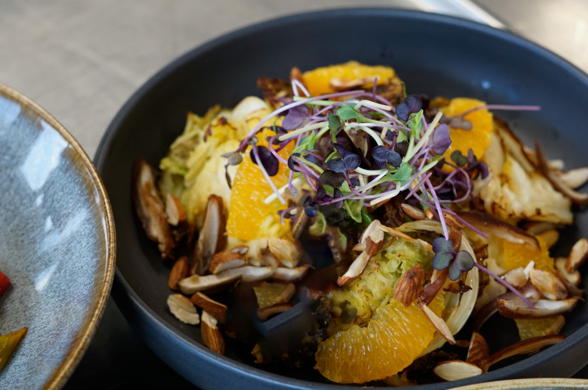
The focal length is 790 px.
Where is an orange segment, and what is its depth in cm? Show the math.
Pixel: (378, 343)
Endpoints: (321, 372), (443, 306)
Size in pixels = √((443 − 321)² + (372 − 306)²) = 139 px
True size ≈ 4.9 cm
Depth = focal length × true size / size in pixels = 790 × 4.9 / 139 = 27.8 cm
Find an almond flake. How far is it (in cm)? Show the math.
Pixel: (211, 333)
Endpoints: (204, 310), (219, 354)
Size in pixels = √((219 − 204)² + (354 − 310)²) = 46 px
True size ≈ 1.7 cm
Depth = focal length × true size / size in pixels = 790 × 1.7 / 46 = 29.2 cm
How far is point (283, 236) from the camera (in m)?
0.308
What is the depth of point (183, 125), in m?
0.372
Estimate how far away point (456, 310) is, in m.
0.289
